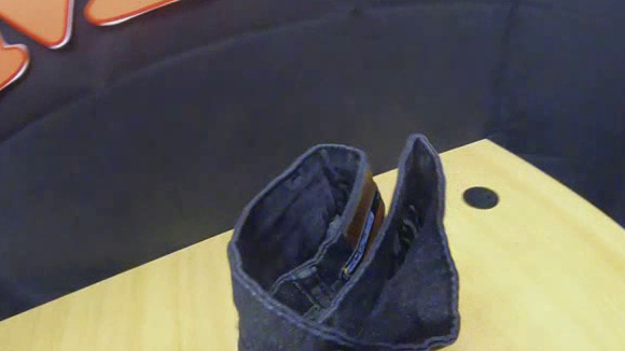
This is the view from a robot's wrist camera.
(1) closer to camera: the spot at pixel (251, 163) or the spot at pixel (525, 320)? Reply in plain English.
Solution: Between the spot at pixel (251, 163) and the spot at pixel (525, 320), the lens is nearest to the spot at pixel (525, 320).
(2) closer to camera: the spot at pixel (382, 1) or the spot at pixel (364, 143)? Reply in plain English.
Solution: Between the spot at pixel (382, 1) and the spot at pixel (364, 143), the lens is nearest to the spot at pixel (382, 1).
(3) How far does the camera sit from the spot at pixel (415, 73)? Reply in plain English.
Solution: Looking through the camera, the spot at pixel (415, 73) is about 0.463 metres away.
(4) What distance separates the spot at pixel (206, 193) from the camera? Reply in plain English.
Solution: In this image, the depth of the spot at pixel (206, 193) is roughly 0.477 metres.
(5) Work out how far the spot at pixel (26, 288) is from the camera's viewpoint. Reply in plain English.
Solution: From the lens, the spot at pixel (26, 288) is about 0.463 metres away.
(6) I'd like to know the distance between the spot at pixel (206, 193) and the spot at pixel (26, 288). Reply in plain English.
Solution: Straight-line distance, the spot at pixel (206, 193) to the spot at pixel (26, 288): 0.443 metres.
